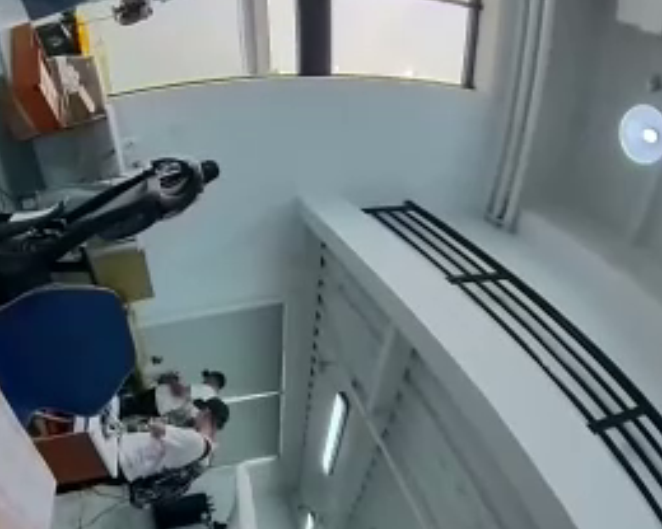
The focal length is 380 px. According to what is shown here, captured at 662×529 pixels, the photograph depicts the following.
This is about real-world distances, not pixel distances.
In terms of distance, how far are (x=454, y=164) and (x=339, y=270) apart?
188.1cm

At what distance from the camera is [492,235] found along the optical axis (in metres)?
4.49

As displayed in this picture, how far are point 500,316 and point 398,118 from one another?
233.1 centimetres

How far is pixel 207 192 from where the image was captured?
3.72 meters

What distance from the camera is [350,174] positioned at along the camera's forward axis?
4.23 meters

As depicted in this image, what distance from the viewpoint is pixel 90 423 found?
140.9 cm

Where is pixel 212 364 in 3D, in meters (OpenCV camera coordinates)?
(-1.456, 1.208, 4.563)

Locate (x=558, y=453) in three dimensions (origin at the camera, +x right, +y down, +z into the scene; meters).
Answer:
(1.073, 0.747, 1.561)

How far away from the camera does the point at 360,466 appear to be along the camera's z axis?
3.48 meters

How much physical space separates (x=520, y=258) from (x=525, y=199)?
103.7 cm

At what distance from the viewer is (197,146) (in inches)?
139.31

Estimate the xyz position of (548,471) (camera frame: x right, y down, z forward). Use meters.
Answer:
(0.980, 0.783, 1.458)

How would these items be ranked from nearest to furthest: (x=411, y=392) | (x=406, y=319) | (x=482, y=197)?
(x=406, y=319) → (x=411, y=392) → (x=482, y=197)

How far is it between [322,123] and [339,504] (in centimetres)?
398.2

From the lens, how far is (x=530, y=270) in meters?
3.80

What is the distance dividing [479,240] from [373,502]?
2.92 meters

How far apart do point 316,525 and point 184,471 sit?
3.67 m

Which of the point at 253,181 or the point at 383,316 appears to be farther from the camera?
the point at 253,181

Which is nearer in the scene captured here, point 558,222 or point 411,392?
point 411,392

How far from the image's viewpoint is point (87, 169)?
2.92 m

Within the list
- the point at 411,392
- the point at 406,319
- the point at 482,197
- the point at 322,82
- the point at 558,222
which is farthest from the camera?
the point at 482,197

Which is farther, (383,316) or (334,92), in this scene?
(334,92)

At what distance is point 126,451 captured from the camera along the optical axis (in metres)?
1.69
